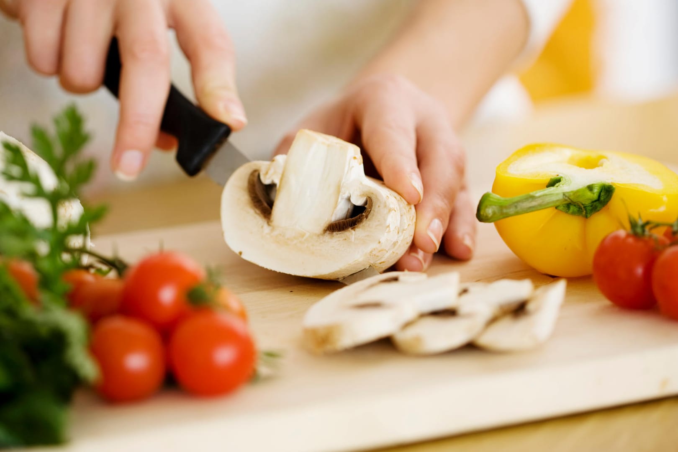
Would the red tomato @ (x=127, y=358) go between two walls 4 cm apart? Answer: Yes
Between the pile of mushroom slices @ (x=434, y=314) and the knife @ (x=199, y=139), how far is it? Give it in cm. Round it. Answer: Around 15 cm.
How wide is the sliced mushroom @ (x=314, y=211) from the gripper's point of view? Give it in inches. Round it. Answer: About 3 in.
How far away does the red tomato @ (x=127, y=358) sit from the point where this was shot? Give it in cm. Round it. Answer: Around 33 cm.
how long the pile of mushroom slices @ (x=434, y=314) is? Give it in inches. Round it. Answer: Maybe 3 in.
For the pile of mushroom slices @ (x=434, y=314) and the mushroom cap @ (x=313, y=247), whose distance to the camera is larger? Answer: It would be the mushroom cap.
